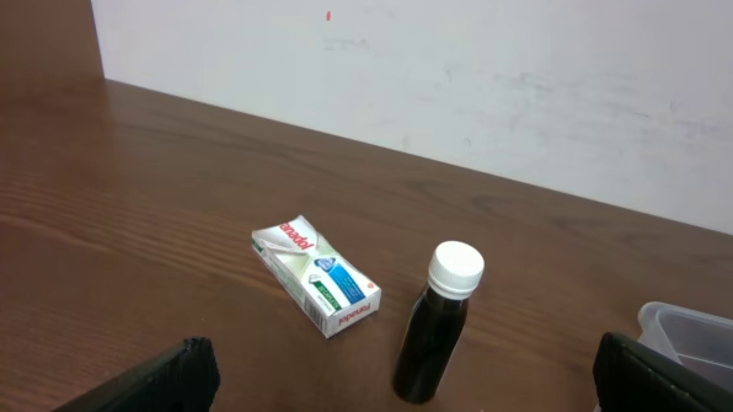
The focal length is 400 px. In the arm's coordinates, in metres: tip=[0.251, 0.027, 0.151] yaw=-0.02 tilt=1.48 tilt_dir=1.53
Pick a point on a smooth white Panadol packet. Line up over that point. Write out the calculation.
Smooth white Panadol packet: at (335, 293)
Spot straight below the gripper: below the picture
Offset right in the picture ≈ -0.016 m
Offset up in the picture ≈ 0.157 m
Picture right, in the arm's axes = (cos(yaw), sin(yaw)) = (cos(-0.02), sin(-0.02)) = (1.000, -0.020)
Picture up, in the arm's axes = (-sin(yaw), cos(yaw)) = (0.020, 1.000)
Move = offset right * picture right + offset up * picture up = -0.016 * (1.000, -0.020) + 0.157 * (0.020, 1.000) = (-0.013, 0.157) m
New position = tip + move = (0.251, 0.027) + (-0.013, 0.157) = (0.238, 0.184) m
Distance to move = sqrt((-0.013)^2 + 0.157^2) = 0.158 m
Lined up already (within 0.02 m)? 0.158 >= 0.02, so no
